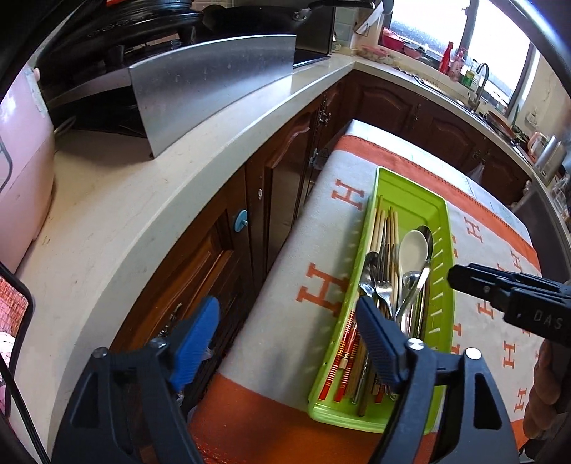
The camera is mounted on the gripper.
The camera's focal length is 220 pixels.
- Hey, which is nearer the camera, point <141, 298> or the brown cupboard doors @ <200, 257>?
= point <141, 298>
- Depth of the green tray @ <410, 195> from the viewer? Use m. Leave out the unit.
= 0.278
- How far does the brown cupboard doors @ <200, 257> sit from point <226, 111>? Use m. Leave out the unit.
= 0.187
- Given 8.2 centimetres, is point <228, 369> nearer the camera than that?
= no
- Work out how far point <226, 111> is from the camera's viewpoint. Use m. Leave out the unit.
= 0.220
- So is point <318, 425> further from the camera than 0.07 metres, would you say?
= yes
